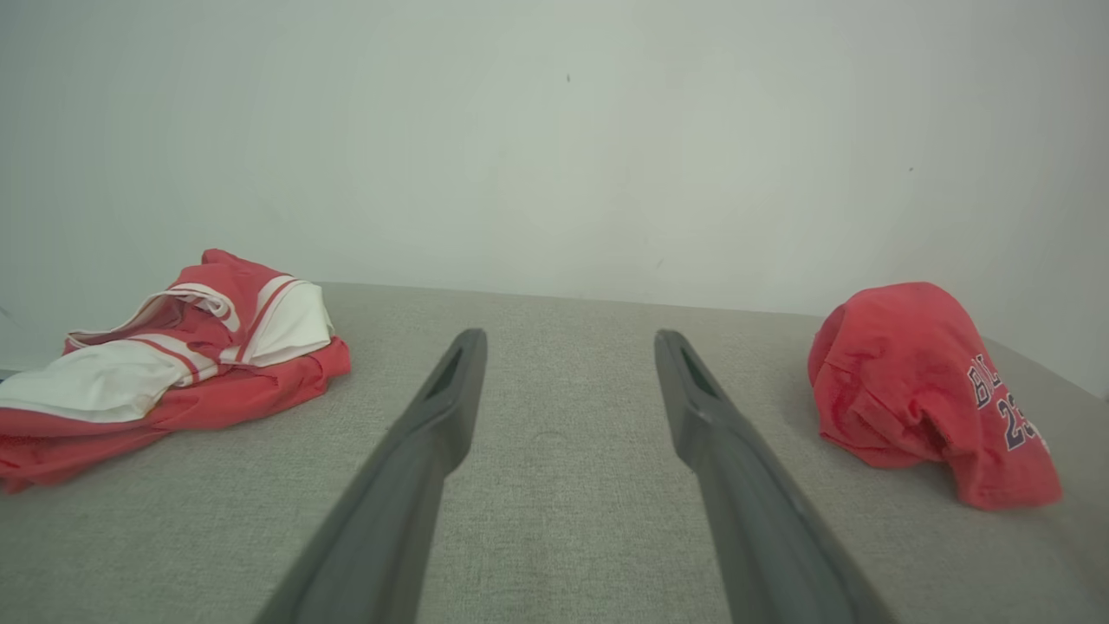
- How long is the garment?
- roughly 16.0 cm
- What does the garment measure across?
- roughly 11.0 cm
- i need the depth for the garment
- roughly 25.7 cm
